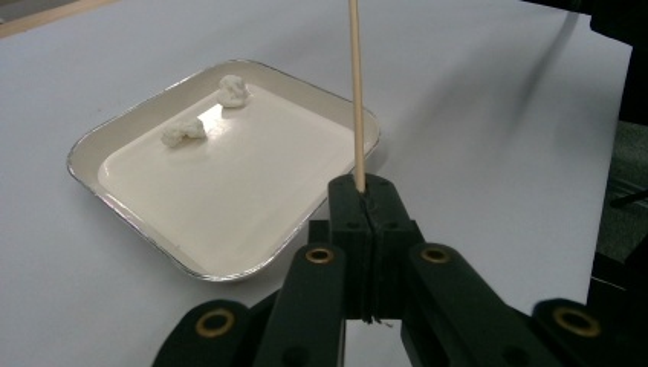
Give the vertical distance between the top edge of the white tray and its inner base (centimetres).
1.6 centimetres.
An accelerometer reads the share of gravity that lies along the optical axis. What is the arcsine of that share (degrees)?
49 degrees.
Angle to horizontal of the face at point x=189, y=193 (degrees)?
1 degree.
